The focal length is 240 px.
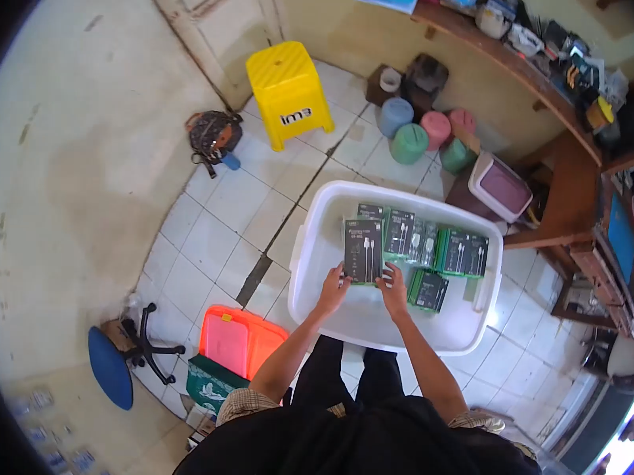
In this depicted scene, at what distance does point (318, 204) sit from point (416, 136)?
1.950 feet

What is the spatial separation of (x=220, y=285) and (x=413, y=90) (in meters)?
1.366

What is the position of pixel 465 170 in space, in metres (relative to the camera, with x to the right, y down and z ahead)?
(0.718, -0.324, 0.992)

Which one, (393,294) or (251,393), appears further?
(393,294)

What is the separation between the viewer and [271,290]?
1.166 m

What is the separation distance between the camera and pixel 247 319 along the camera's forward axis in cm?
111.7

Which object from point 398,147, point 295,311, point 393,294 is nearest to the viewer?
point 393,294

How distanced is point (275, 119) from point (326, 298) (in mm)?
836

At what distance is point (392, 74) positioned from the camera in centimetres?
93.6

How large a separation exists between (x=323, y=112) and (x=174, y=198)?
3.105 feet

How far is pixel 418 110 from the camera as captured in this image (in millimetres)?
969

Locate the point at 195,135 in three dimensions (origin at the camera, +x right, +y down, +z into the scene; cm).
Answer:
(-61.2, -49.3, 102.2)

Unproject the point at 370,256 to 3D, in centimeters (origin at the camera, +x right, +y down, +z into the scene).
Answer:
(12.3, 4.5, 55.9)

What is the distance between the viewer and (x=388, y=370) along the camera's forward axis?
639 millimetres

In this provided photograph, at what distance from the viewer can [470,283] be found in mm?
830

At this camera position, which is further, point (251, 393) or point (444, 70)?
point (444, 70)

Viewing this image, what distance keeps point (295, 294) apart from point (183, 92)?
103.6cm

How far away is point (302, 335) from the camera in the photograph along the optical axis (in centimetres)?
44.0

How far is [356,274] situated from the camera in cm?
56.4

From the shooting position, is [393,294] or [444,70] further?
[444,70]

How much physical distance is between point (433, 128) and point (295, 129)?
678mm

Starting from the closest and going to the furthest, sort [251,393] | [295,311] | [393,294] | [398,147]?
[251,393]
[393,294]
[295,311]
[398,147]

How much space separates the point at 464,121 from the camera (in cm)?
93.9
